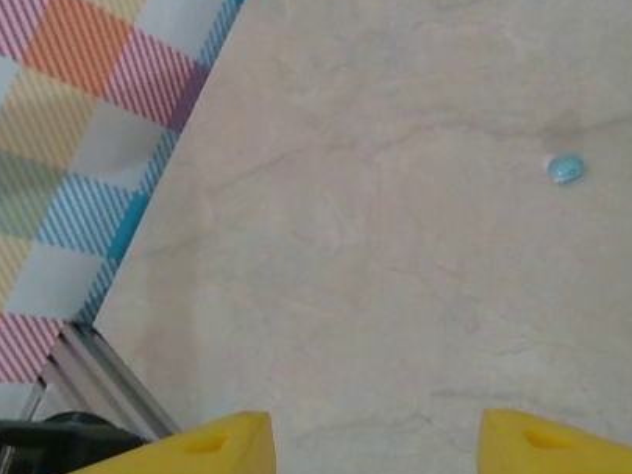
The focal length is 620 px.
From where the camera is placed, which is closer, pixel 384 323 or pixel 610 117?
pixel 610 117

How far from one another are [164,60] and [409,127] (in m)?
0.357

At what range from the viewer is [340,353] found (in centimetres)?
48.1

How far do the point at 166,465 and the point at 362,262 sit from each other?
0.415 meters

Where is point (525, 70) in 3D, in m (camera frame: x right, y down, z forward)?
(0.152, -0.121, 0.429)

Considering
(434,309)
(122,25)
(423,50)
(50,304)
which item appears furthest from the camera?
(50,304)

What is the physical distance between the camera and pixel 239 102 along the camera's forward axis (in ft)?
2.111

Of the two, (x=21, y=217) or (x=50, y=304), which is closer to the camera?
(x=21, y=217)

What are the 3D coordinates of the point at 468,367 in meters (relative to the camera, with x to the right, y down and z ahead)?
(0.103, 0.087, 0.407)

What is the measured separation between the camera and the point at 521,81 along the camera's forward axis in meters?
0.429

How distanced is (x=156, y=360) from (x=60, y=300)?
7.56 inches

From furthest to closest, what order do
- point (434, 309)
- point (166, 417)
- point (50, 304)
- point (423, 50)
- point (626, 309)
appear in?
point (50, 304)
point (166, 417)
point (423, 50)
point (434, 309)
point (626, 309)

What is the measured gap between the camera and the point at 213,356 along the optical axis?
576 mm

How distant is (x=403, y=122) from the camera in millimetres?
492

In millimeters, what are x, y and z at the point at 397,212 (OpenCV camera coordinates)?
(64, -19, 476)

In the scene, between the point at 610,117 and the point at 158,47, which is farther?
the point at 158,47

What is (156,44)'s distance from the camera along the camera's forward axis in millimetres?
703

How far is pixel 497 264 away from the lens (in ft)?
1.346

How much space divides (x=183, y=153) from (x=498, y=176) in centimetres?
38.5

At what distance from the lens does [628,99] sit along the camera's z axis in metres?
0.375

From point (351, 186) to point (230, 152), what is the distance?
0.174 m

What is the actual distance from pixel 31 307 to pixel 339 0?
0.486m

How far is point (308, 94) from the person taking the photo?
22.69 inches
